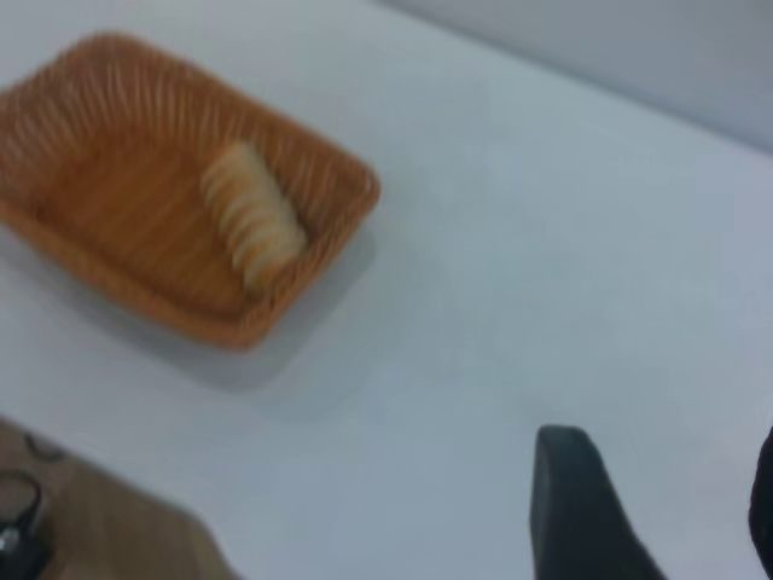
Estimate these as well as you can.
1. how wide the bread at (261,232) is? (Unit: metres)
about 0.058 m
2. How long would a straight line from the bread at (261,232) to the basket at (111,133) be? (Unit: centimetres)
about 19.9 cm
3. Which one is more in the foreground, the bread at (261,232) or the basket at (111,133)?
the bread
